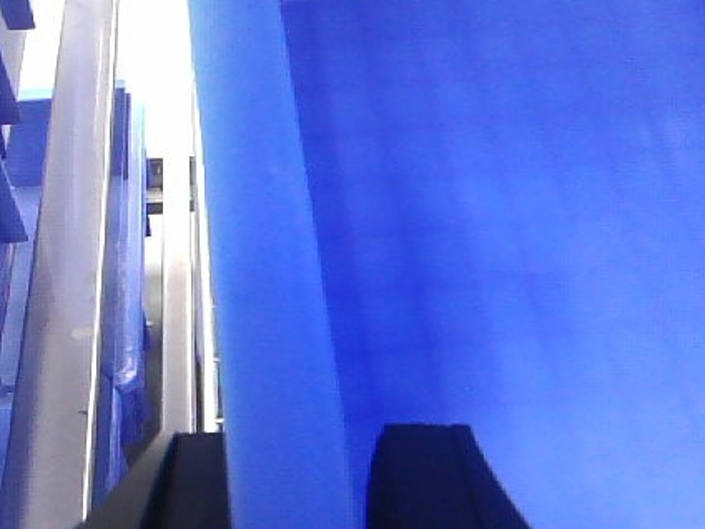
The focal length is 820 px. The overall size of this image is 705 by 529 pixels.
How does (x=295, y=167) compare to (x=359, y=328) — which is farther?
(x=359, y=328)

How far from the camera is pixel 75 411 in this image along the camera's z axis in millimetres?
350

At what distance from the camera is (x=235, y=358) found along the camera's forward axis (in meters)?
0.10

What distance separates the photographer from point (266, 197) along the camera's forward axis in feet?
0.39

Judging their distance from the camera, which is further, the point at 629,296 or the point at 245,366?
the point at 629,296

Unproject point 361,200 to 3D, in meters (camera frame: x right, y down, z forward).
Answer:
(0.003, -0.024, 0.302)

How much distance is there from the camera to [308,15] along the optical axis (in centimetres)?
33.4

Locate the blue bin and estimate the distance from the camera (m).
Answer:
(584, 215), 0.298 m

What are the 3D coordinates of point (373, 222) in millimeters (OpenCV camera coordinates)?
(7, -15, 298)

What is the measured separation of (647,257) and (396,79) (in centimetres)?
11.3

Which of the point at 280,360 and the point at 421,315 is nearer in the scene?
the point at 280,360

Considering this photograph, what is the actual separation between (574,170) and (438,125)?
0.171 ft

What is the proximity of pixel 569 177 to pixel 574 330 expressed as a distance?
58 millimetres

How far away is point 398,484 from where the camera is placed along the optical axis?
0.311 ft

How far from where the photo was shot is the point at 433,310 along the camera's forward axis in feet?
0.93

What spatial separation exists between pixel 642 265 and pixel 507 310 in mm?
51

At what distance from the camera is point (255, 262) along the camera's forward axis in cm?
11.3

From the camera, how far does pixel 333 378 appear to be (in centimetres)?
10.3
